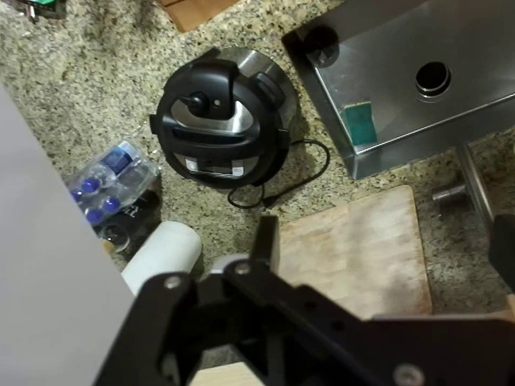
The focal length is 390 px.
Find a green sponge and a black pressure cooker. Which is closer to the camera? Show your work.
Green sponge: at (358, 111), depth ≈ 104.8 cm
Black pressure cooker: at (227, 108), depth ≈ 66.0 cm
Compare the depths: 66.0 < 104.8
Closer: black pressure cooker
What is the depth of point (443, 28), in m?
0.912
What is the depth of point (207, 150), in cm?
67.5
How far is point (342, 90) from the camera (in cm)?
102.6
